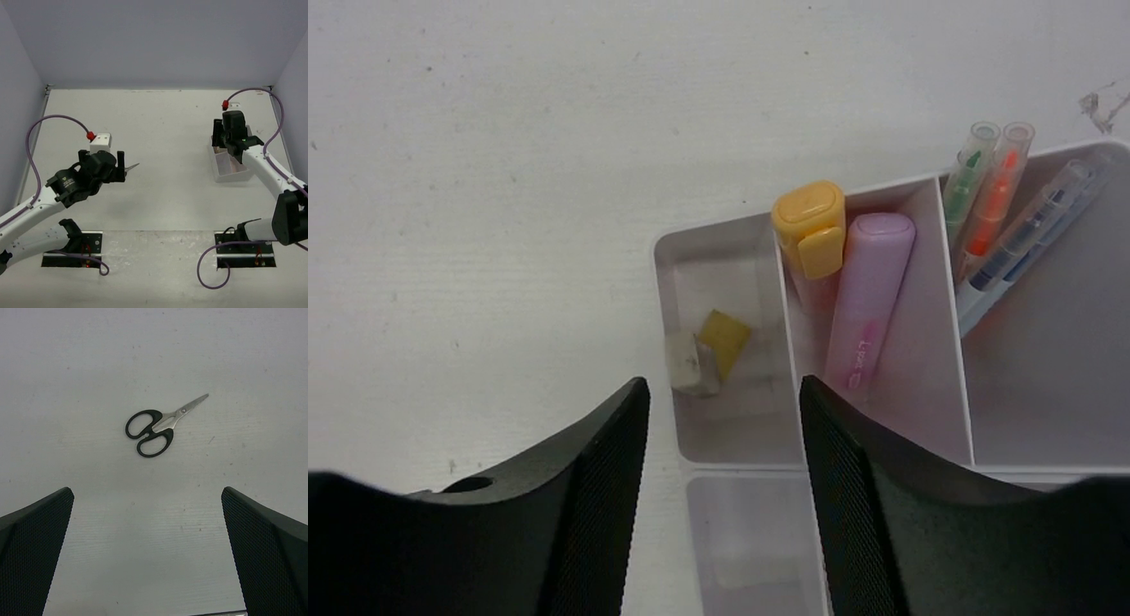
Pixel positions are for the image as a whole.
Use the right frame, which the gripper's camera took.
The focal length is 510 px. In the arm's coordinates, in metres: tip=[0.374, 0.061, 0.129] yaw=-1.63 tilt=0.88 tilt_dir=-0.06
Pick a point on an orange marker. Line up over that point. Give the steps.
Orange marker: pixel (811, 229)
Where the gripper would land: (727, 352)
Gap right in the picture ≈ 0.026 m
Gap up in the picture ≈ 0.046 m
Picture right, in the arm's axes = (cos(yaw), sin(yaw)) = (cos(-1.63), sin(-1.63)) = (-0.059, -0.998)
Picture up, in the arm's axes = (-sin(yaw), cos(yaw)) = (0.998, -0.059)
Move = gap right × picture right + gap up × picture up = 0.026 × (-0.059, -0.998) + 0.046 × (0.998, -0.059) = (0.044, -0.029) m
New position = tip + move = (0.374, 0.061) + (0.044, -0.029) = (0.418, 0.032) m
Length of the move = √(0.044² + (-0.029)²) = 0.053 m
Lined up to begin with (within 0.02 m)? 0.053 ≥ 0.02, so no
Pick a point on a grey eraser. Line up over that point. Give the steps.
Grey eraser: pixel (689, 364)
Where the gripper would land: (727, 352)
Gap right in the picture ≈ -0.017 m
Gap up in the picture ≈ -0.003 m
Picture right, in the arm's axes = (cos(yaw), sin(yaw)) = (cos(-1.63), sin(-1.63)) = (-0.059, -0.998)
Picture up, in the arm's axes = (-sin(yaw), cos(yaw)) = (0.998, -0.059)
Move = gap right × picture right + gap up × picture up = -0.017 × (-0.059, -0.998) + (-0.003) × (0.998, -0.059) = (-0.002, 0.017) m
New position = tip + move = (0.374, 0.061) + (-0.002, 0.017) = (0.372, 0.078) m
Length of the move = √((-0.002)² + 0.017²) = 0.017 m
Lined up to begin with (within 0.02 m)? 0.017 < 0.02, so yes
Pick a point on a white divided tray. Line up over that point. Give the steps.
White divided tray: pixel (694, 245)
Where the gripper would land: (727, 352)
Gap right in the picture ≈ -0.014 m
Gap up in the picture ≈ 0.048 m
Picture right, in the arm's axes = (cos(yaw), sin(yaw)) = (cos(-1.63), sin(-1.63)) = (-0.059, -0.998)
Picture up, in the arm's axes = (-sin(yaw), cos(yaw)) = (0.998, -0.059)
Move = gap right × picture right + gap up × picture up = -0.014 × (-0.059, -0.998) + 0.048 × (0.998, -0.059) = (0.049, 0.011) m
New position = tip + move = (0.374, 0.061) + (0.049, 0.011) = (0.423, 0.072) m
Length of the move = √(0.049² + 0.011²) = 0.050 m
Lined up to begin with (within 0.02 m)? 0.050 ≥ 0.02, so no
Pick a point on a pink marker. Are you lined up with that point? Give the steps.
Pink marker: pixel (871, 301)
Where the gripper would land: (727, 352)
Gap right in the picture ≈ 0.056 m
Gap up in the picture ≈ 0.024 m
Picture right, in the arm's axes = (cos(yaw), sin(yaw)) = (cos(-1.63), sin(-1.63)) = (-0.059, -0.998)
Picture up, in the arm's axes = (-sin(yaw), cos(yaw)) = (0.998, -0.059)
Move = gap right × picture right + gap up × picture up = 0.056 × (-0.059, -0.998) + 0.024 × (0.998, -0.059) = (0.021, -0.057) m
New position = tip + move = (0.374, 0.061) + (0.021, -0.057) = (0.395, 0.004) m
Length of the move = √(0.021² + (-0.057)²) = 0.061 m
Lined up (within 0.02 m)? 0.061 ≥ 0.02, so no
